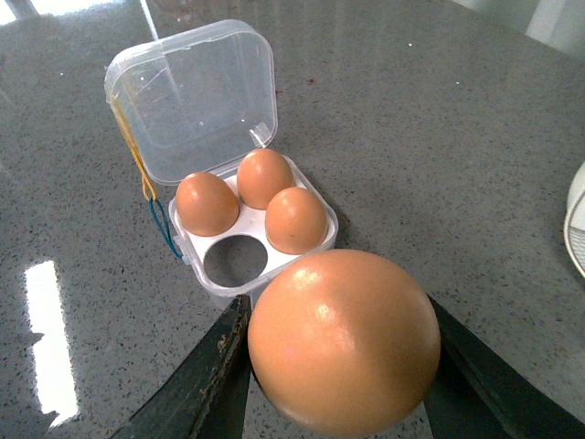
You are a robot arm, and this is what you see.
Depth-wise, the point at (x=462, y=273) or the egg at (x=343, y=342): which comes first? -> the egg at (x=343, y=342)
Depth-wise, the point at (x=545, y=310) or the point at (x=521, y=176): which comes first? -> the point at (x=545, y=310)
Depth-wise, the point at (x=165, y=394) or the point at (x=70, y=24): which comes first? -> the point at (x=165, y=394)
